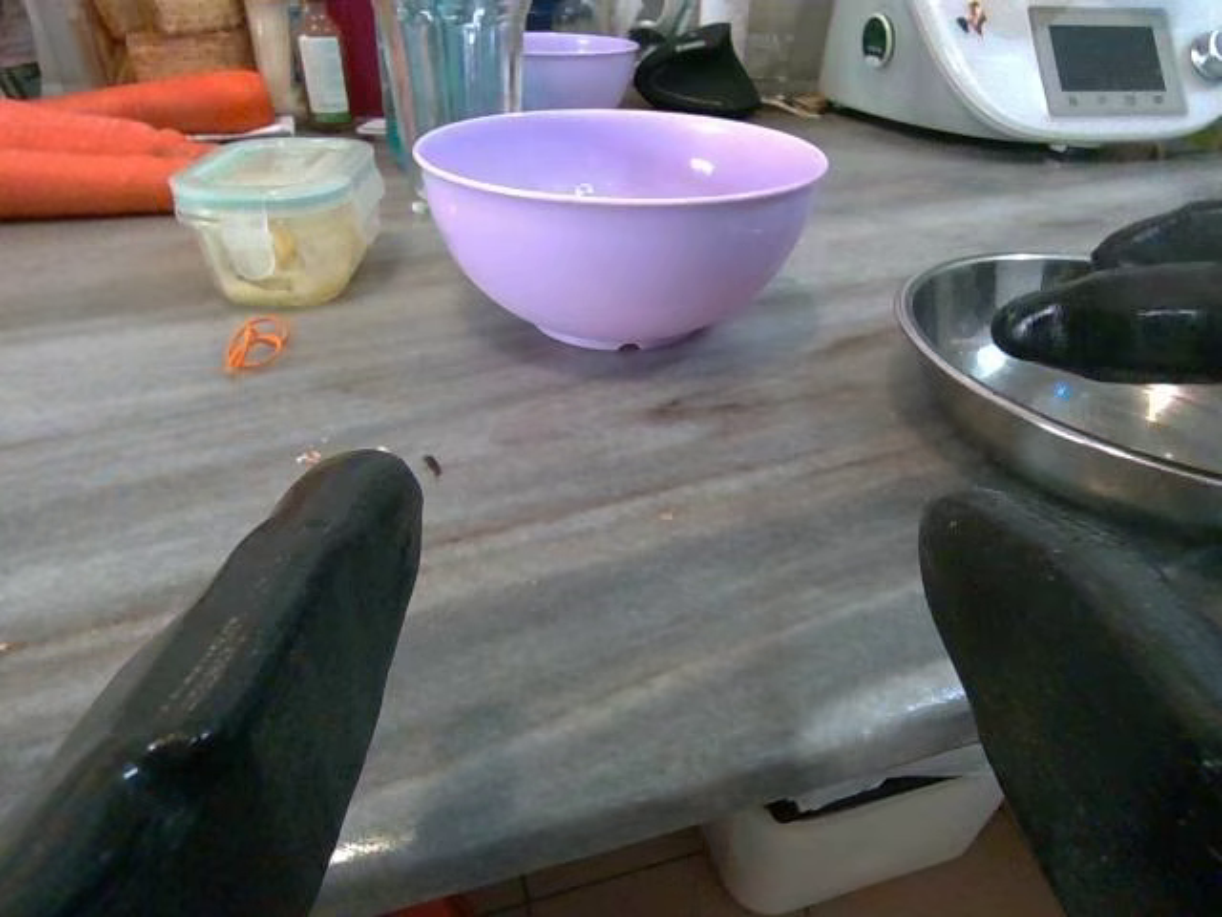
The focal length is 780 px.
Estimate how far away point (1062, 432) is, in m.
0.183
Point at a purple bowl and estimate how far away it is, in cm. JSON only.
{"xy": [623, 216], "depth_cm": 20.9}
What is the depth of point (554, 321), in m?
0.255
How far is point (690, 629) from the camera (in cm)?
16.5
